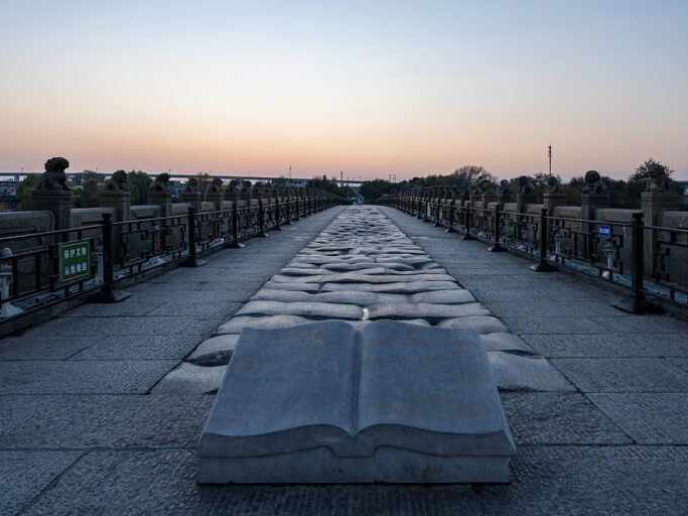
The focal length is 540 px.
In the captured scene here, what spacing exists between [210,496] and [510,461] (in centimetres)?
143

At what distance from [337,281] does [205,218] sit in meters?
9.44

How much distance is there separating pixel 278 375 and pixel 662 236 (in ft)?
34.5

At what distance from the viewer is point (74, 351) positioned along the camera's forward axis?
4834 millimetres

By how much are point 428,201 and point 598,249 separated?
71.6 ft

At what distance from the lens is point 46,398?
3621mm

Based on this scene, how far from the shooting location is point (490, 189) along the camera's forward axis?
21.8 metres

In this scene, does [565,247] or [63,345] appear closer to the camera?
[63,345]

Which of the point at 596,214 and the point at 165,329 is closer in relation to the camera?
the point at 165,329

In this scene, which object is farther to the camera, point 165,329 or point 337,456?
point 165,329

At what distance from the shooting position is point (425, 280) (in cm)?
844

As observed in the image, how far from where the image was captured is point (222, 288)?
818 centimetres

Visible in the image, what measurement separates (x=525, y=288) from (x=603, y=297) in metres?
1.13

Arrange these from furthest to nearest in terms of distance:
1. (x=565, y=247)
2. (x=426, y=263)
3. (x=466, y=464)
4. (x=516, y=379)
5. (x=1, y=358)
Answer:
(x=565, y=247), (x=426, y=263), (x=1, y=358), (x=516, y=379), (x=466, y=464)

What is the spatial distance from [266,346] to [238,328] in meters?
2.62

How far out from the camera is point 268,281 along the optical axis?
8527 mm

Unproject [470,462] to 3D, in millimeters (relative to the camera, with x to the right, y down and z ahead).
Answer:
(560, 899, 2381)

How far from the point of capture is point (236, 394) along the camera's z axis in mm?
2556

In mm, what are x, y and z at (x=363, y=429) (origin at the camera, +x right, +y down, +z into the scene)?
(82, 732, 2313)

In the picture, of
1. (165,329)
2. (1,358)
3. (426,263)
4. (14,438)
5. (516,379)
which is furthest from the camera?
(426,263)

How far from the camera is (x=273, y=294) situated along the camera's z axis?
716 cm

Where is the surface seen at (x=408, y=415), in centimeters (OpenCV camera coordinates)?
(28, 69, 236)

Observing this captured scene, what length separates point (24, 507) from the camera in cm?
230
